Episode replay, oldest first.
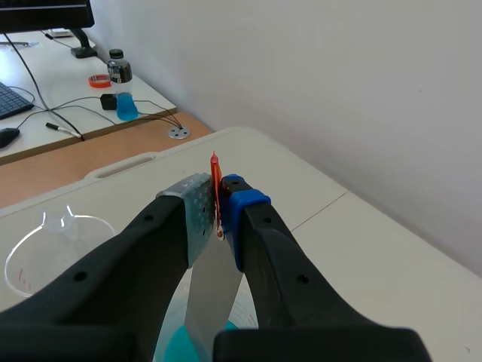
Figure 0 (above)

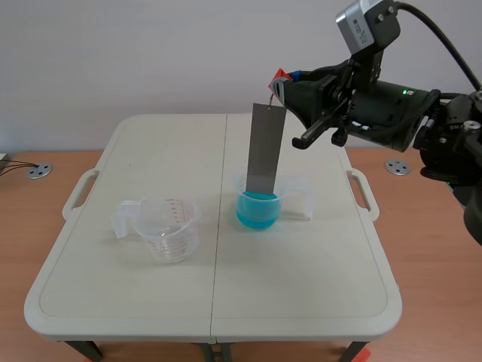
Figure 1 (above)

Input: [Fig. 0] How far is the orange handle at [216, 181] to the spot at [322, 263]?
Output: 0.306 metres
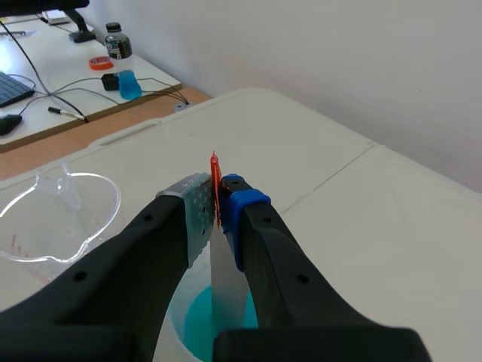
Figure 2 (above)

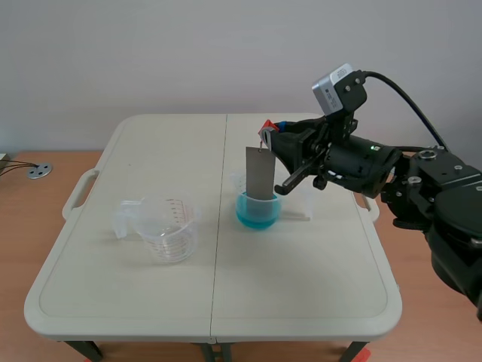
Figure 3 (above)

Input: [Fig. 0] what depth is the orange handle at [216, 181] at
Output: 0.128 metres
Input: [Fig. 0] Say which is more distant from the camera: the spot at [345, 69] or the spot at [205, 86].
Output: The spot at [205, 86]
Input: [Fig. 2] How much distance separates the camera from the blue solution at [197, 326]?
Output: 0.237 metres
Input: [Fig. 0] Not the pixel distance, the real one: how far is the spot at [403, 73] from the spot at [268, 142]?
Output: 0.264 metres
